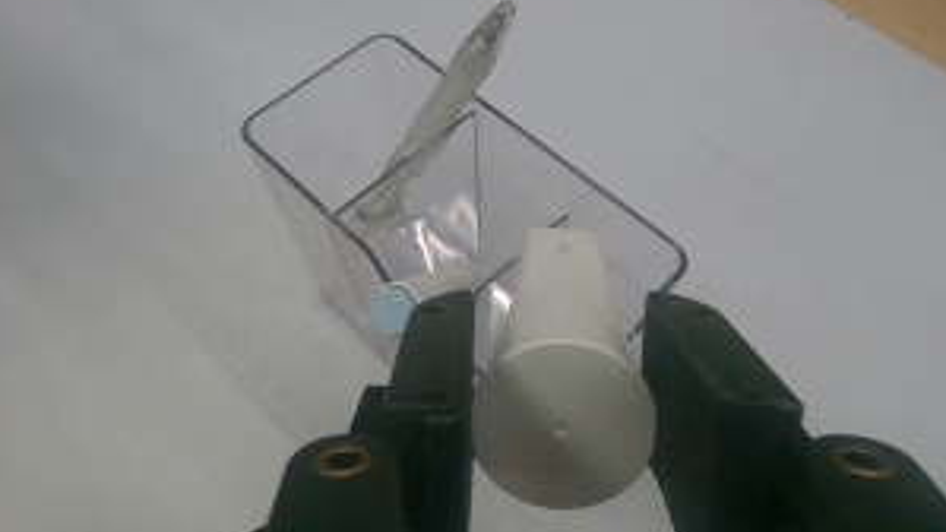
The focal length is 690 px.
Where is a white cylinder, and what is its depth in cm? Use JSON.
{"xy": [564, 410], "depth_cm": 8.0}
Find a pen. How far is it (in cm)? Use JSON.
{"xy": [476, 55], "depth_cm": 19.6}
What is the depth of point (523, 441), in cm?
8.2
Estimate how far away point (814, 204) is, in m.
0.319
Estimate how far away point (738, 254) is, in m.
0.306
